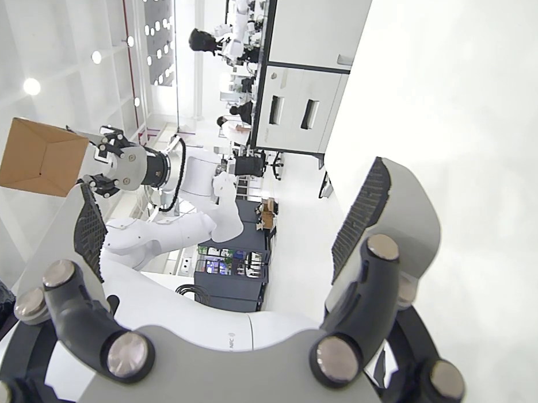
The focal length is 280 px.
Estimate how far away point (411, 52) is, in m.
0.45
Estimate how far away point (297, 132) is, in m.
1.13
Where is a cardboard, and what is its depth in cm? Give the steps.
Location: (44, 156)
Endpoints: (35, 192), (51, 125)
Size in pixels = sqrt((51 - 35)^2 + (192 - 125)^2) = 69 px
Physical size: about 8.2 cm
Depth = focal length * physical size / size in pixels = 280 * 8.2 / 69 = 33.3 cm
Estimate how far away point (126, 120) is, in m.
6.03
